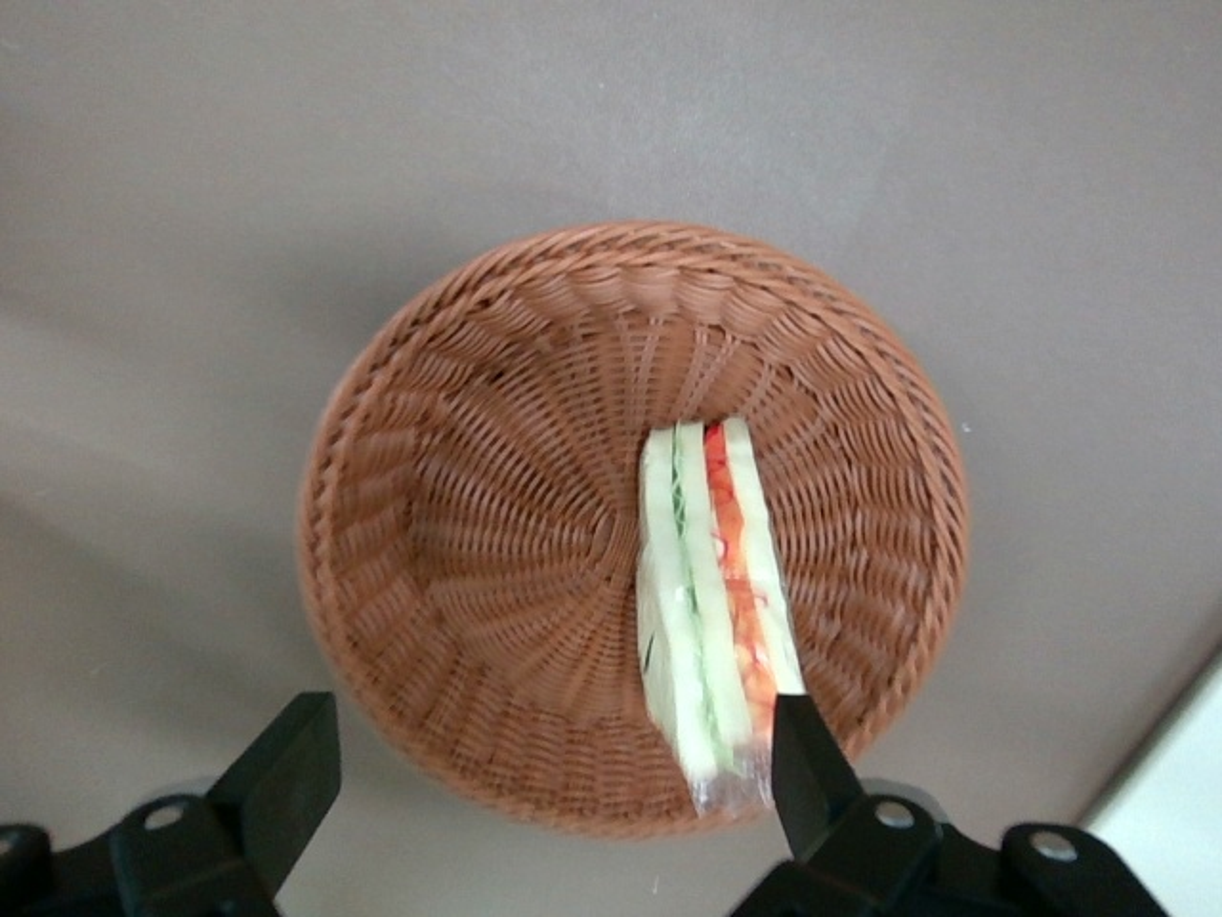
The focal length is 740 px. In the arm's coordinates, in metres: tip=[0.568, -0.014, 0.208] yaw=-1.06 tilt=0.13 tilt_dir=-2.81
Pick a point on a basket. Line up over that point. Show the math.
Basket: at (480, 575)
Going straight down, the gripper lands at: (597, 459)
Gap right in the picture ≈ -0.059 m
Gap up in the picture ≈ -0.061 m
Picture right, in the arm's axes = (cos(yaw), sin(yaw)) = (cos(-1.06), sin(-1.06)) = (0.489, -0.872)
Picture up, in the arm's axes = (-sin(yaw), cos(yaw)) = (0.872, 0.489)
Move = gap right × picture right + gap up × picture up = -0.059 × (0.489, -0.872) + (-0.061) × (0.872, 0.489) = (-0.082, 0.022) m
Target = tip + move = (0.568, -0.014) + (-0.082, 0.022) = (0.486, 0.008) m
Distance to move = √((-0.082)² + 0.022²) = 0.085 m
Already lined up (within 0.02 m)? 0.085 ≥ 0.02, so no
